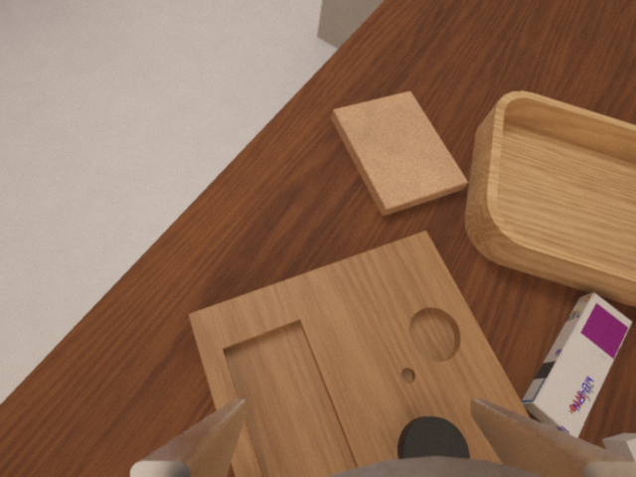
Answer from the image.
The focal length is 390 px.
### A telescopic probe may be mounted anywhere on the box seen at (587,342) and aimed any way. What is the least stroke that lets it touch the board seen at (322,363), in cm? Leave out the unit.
1

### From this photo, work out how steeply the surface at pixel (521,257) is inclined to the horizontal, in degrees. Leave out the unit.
90

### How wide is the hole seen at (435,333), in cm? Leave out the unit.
3

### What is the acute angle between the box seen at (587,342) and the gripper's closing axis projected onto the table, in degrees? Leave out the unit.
48

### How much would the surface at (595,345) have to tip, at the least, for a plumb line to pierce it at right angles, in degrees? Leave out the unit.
0

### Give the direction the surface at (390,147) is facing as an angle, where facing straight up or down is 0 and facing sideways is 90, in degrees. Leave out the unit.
0

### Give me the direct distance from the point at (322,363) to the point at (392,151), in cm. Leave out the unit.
16

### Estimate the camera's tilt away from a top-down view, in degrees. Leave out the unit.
25

